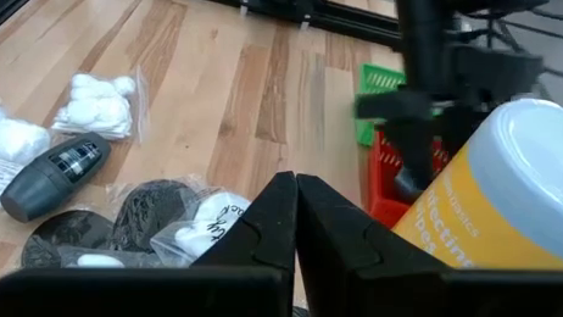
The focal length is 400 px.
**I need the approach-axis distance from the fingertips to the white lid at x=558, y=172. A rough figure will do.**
Approximately 10 cm.

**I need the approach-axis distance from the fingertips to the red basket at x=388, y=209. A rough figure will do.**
Approximately 24 cm.

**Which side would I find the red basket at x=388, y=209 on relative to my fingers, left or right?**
For the red basket at x=388, y=209, it's right.

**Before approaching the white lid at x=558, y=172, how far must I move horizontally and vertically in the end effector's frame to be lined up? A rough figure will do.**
Shift 15 cm right and 5 cm down.

